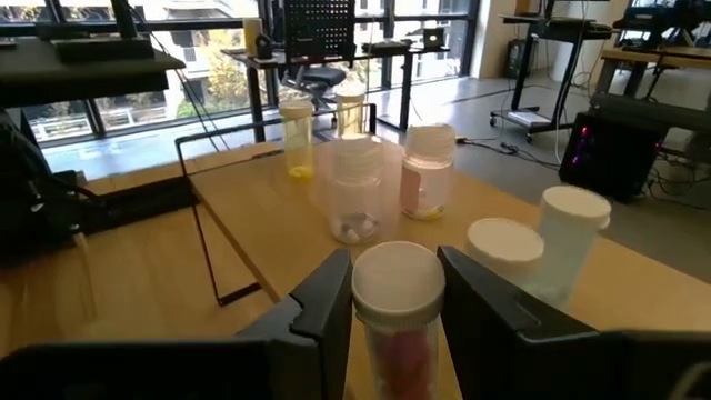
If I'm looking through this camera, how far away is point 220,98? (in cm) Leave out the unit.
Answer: 346.7
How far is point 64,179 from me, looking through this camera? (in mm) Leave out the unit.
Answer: 535
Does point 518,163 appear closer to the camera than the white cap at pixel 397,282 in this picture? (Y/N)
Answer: N
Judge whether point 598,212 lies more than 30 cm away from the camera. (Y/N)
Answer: N
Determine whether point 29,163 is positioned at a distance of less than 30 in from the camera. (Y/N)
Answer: Y
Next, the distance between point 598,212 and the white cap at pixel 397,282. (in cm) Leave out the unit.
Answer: 10.2
